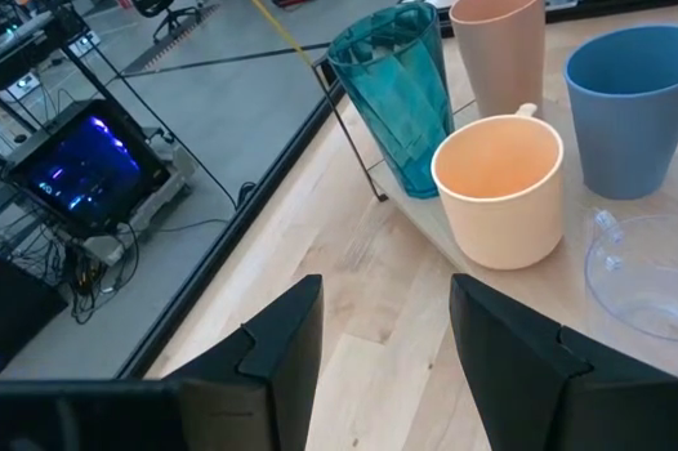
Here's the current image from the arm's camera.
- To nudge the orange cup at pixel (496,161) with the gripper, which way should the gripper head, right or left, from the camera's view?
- right
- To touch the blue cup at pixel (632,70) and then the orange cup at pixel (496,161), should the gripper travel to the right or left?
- left
